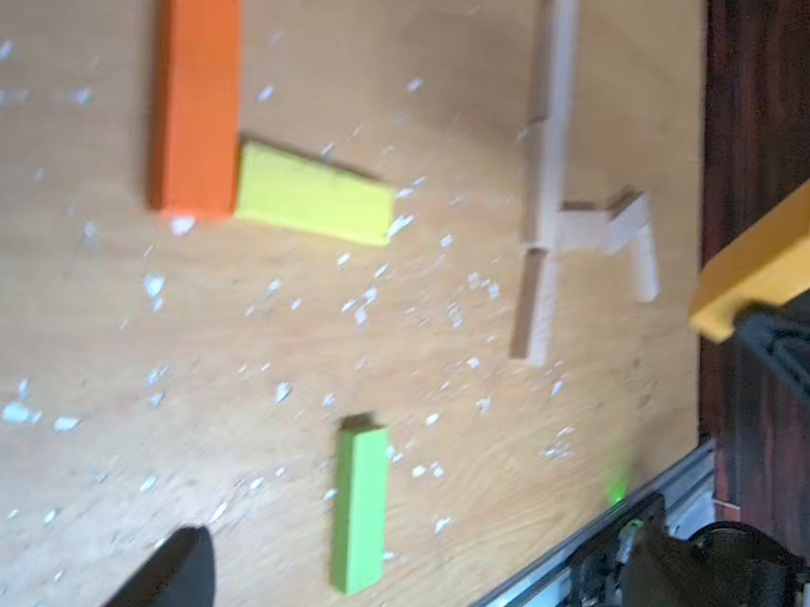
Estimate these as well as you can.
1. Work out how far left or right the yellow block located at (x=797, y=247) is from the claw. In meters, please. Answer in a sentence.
It's 0.121 m to the right.
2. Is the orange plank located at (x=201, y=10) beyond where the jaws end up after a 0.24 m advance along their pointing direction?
no
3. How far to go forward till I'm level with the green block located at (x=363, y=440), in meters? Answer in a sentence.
It's 0.148 m.
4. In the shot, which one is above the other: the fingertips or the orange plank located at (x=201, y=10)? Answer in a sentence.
The orange plank located at (x=201, y=10) appears above the fingertips in the shot.
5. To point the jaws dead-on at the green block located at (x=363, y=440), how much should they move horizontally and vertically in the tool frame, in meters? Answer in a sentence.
To center the green block located at (x=363, y=440) on the tool axis, the gripper moves 0.022 m to the left and 0.125 m down.
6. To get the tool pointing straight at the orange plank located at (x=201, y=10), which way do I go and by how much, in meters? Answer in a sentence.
Translate 0.082 m to the left and 0.068 m up.
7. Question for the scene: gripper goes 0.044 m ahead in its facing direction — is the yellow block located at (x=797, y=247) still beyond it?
yes
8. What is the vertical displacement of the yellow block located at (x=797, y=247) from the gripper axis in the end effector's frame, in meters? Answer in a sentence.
Go 0.010 m up.
